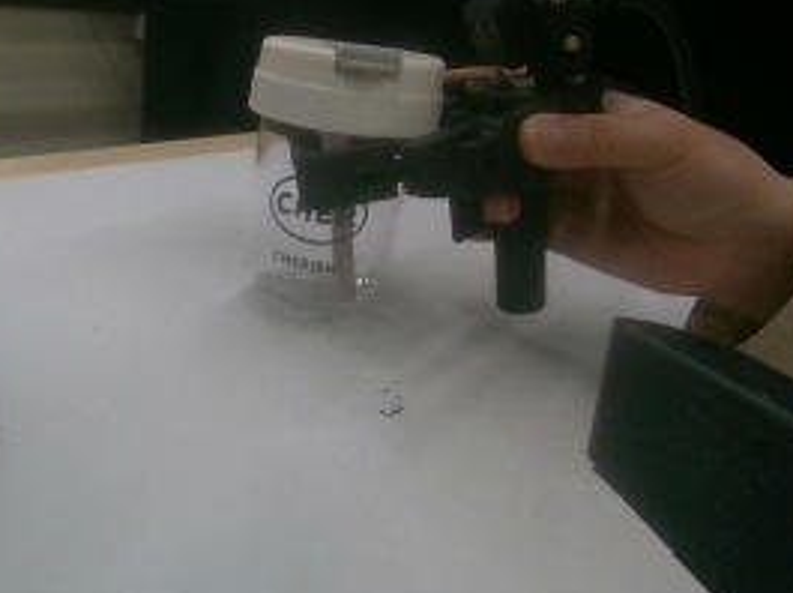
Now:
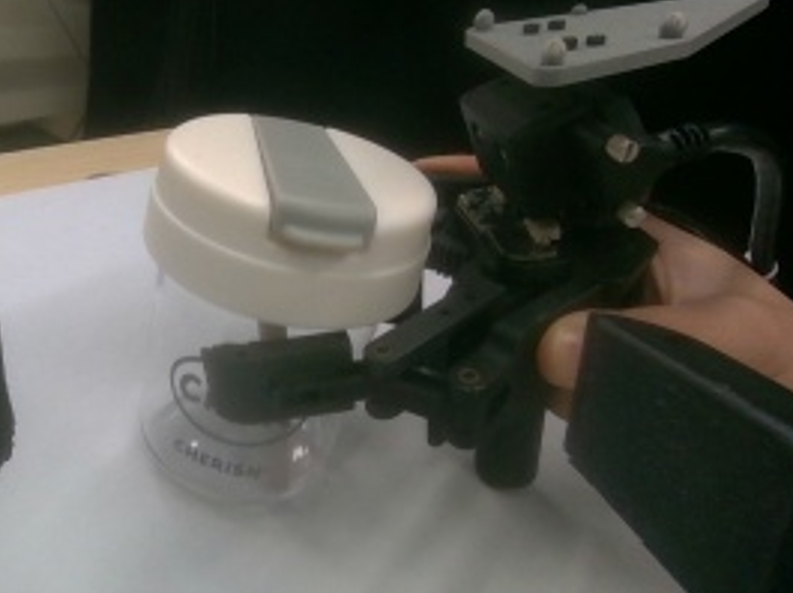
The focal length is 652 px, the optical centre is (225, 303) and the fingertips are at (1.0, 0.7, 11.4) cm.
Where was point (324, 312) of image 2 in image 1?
[373, 123]
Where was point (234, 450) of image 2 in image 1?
[317, 249]
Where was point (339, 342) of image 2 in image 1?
[384, 147]
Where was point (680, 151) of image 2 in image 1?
[598, 1]
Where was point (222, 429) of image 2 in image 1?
[308, 232]
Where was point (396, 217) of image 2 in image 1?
[416, 62]
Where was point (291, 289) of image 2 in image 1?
[350, 106]
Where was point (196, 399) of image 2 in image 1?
[289, 211]
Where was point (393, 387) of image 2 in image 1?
[422, 167]
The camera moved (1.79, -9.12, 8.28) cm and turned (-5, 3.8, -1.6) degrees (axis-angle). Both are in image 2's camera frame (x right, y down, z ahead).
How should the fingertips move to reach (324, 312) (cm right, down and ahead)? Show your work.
Same point in image 1: (373, 123)
Lens distortion: small
Without the rotation = (373, 123) rotated by (5, -3.8, 1.6) degrees = (337, 67)
Shift in y = 67 - 312 = -245 px
Pixels from centre = 67 - 303 = -236 px
Depth = (focal length * move down - pixels from centre * move ahead) / shift = (652 * (-9.12) - (-236) * 8.28) / (-245) = (-5946.24 - (-1954.08)) / (-245) = -3992.16 / (-245) = 16.3 cm
Right of the camera = (x - centre x) * depth / focal length = (324 - 225) * 16.3 / 652 = 2.5 cm
Down from the camera = (y - centre y) * depth / focal length = (312 - 303) * 16.3 / 652 = 0.2 cm
From the fingertips = (right, down, depth) - fingertips = (2.5, 0.2, 16.3) - (1.0, 0.7, 11.4) = (1.5, -0.5, 4.9) cm
Is that point where the fingertips would close? no
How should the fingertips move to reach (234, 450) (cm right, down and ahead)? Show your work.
Same point in image 1: (317, 249)
Lens distortion: small
Without the rotation = (317, 249) rotated by (5, -3.8, 1.6) degrees = (276, 194)
Shift in y = 194 - 450 = -256 px
Pixels from centre = 194 - 303 = -109 px
Depth = (focal length * move down - pixels from centre * move ahead) / shift = (652 * (-9.12) - (-109) * 8.28) / (-256) = (-5946.24 - (-902.52)) / (-256) = -5043.72 / (-256) = 19.7 cm
Right of the camera = (x - centre x) * depth / focal length = (234 - 225) * 19.7 / 652 = 0.3 cm
Down from the camera = (y - centre y) * depth / focal length = (450 - 303) * 19.7 / 652 = 4.4 cm
From the fingertips = (right, down, depth) - fingertips = (0.3, 4.4, 19.7) - (1.0, 0.7, 11.4) = (-0.7, 3.7, 8.3) cm
Is that point where the fingertips would close? no
